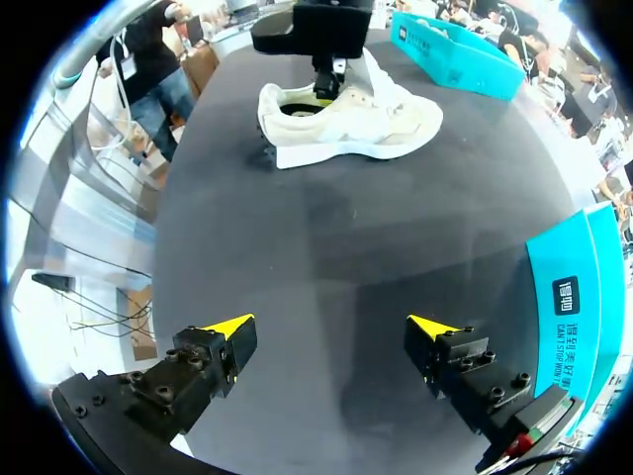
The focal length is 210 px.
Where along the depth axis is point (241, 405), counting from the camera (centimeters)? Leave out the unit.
20.3
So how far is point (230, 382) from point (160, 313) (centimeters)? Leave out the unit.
30.2
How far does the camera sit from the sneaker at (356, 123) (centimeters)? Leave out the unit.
22.7
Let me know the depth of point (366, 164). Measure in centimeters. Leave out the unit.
29.0
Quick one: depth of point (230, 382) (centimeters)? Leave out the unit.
6.7
